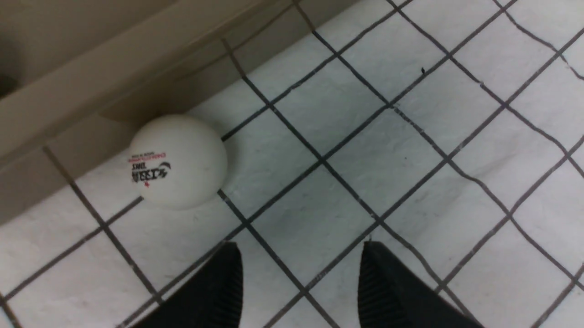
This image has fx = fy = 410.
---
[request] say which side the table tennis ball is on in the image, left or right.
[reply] left
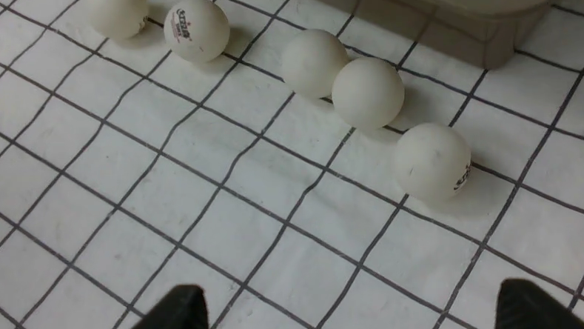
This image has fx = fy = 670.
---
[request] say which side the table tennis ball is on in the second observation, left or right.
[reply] right
